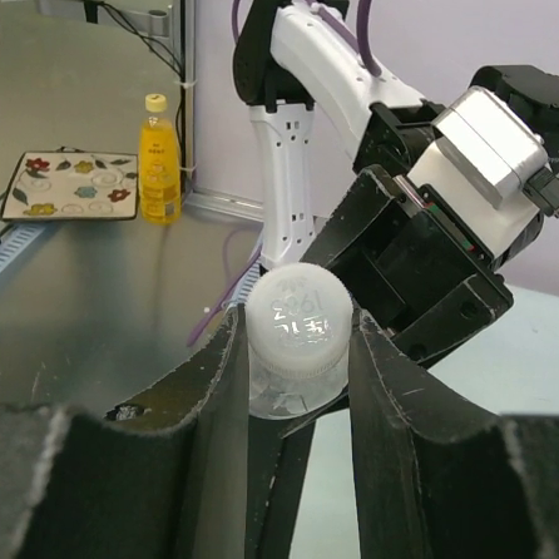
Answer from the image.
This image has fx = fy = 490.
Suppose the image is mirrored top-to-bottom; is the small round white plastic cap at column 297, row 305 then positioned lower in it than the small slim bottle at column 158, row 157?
no
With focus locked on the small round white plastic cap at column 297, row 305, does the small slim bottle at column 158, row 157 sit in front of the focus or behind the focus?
behind the focus
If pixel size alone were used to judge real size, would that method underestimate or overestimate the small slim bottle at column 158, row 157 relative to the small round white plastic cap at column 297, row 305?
underestimate
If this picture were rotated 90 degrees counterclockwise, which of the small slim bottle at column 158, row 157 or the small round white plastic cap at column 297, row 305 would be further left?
the small slim bottle
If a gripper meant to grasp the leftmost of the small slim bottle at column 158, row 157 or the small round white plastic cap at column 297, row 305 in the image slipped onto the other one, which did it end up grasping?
the small round white plastic cap
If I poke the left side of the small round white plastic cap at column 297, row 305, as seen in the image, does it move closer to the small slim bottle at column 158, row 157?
no
